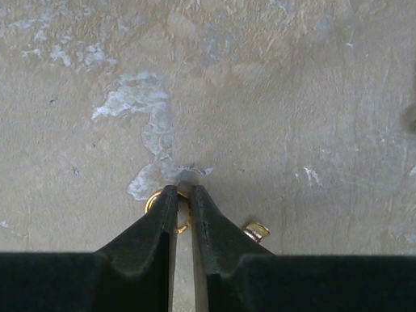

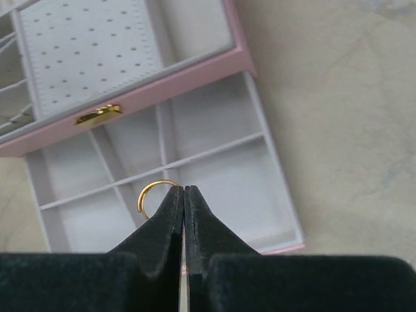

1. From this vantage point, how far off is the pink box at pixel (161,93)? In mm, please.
about 253 mm
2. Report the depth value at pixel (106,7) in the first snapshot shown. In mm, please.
about 135 mm
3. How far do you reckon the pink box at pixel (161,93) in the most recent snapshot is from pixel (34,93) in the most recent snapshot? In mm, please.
about 99 mm
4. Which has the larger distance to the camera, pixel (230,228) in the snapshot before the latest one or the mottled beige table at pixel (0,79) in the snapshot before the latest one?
the mottled beige table at pixel (0,79) in the snapshot before the latest one
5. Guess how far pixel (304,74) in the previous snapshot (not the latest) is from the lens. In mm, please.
about 141 mm
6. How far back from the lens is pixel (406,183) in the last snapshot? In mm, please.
about 263 mm
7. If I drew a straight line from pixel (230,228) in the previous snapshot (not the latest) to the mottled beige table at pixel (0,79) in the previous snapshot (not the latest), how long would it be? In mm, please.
about 116 mm
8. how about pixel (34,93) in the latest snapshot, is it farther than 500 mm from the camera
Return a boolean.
false
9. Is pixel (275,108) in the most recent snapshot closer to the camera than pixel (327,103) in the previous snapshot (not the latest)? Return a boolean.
false
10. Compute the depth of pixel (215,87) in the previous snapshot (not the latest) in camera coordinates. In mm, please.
about 142 mm
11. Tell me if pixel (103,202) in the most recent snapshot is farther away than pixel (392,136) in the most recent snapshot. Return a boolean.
true
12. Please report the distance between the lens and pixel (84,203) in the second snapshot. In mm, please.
about 325 mm
